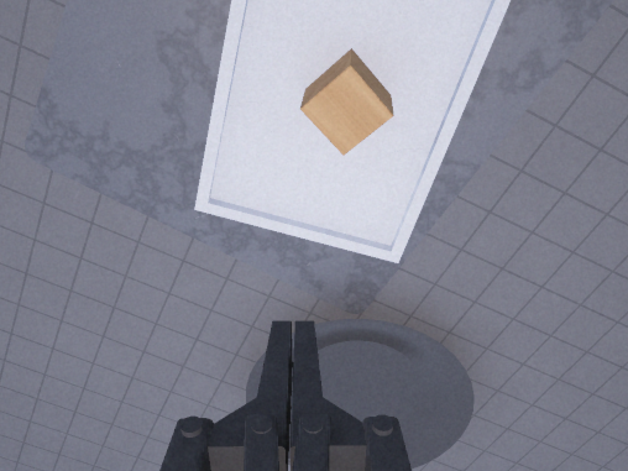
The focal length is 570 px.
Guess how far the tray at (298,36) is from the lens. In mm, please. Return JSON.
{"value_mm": 324}
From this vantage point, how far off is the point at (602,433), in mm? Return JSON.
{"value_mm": 485}
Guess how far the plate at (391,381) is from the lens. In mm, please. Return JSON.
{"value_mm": 463}
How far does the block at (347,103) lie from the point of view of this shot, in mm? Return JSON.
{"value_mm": 305}
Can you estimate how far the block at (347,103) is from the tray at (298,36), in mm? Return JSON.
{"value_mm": 54}
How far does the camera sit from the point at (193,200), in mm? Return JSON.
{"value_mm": 390}
